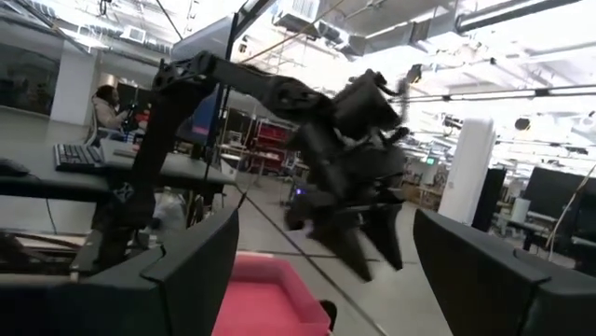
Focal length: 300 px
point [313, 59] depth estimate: 4.964 m
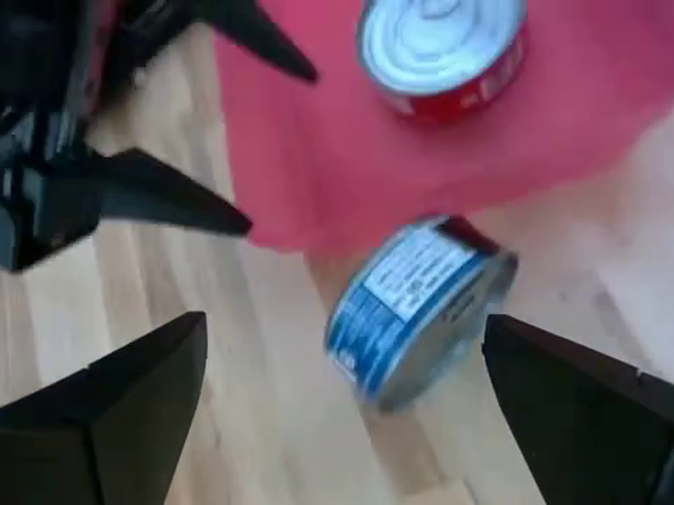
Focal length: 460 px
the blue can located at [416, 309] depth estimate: 0.155 m
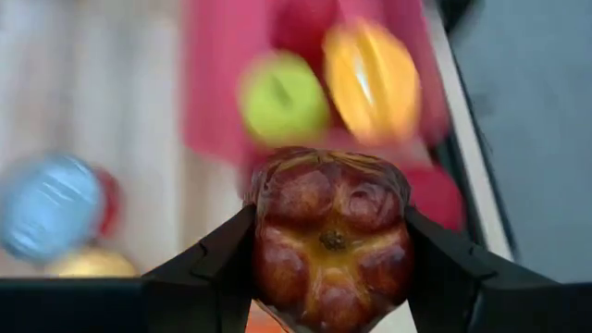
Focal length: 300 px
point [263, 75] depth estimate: 0.222 m
